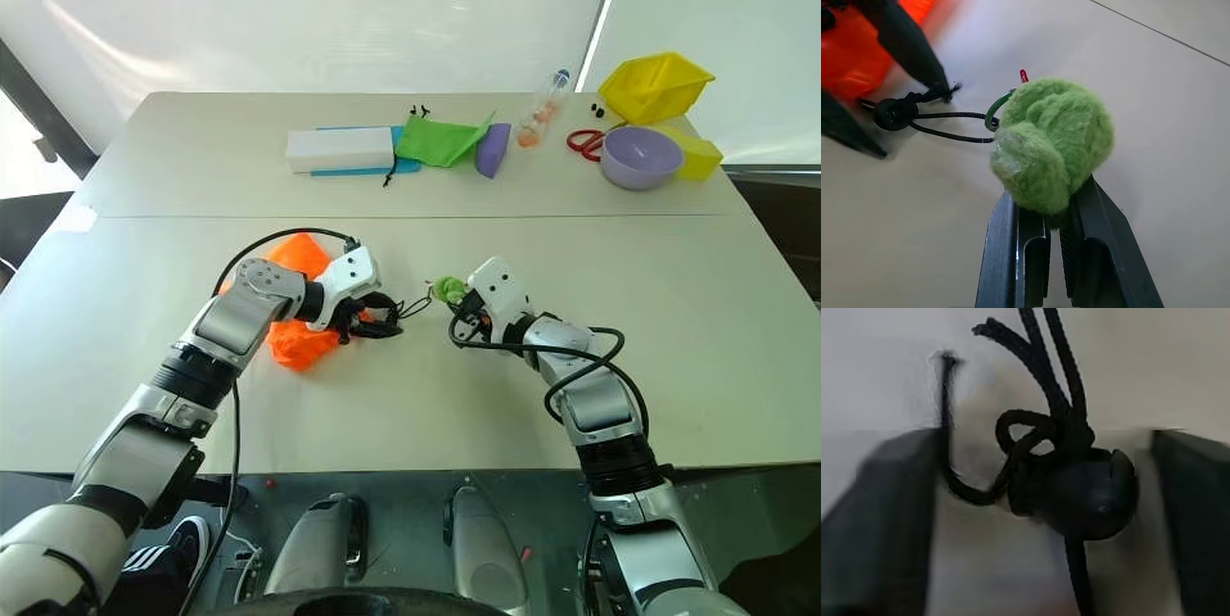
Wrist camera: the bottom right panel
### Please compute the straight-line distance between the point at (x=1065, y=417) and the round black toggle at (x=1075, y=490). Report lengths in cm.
That's roughly 1.7 cm.

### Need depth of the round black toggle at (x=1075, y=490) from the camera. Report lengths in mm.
91 mm from the camera.

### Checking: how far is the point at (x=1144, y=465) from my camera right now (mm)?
Maybe 108 mm.

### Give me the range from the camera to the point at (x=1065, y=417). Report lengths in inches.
Close to 4.1 in.

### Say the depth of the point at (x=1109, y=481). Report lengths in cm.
Around 9.4 cm.

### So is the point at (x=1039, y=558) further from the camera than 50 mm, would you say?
Yep

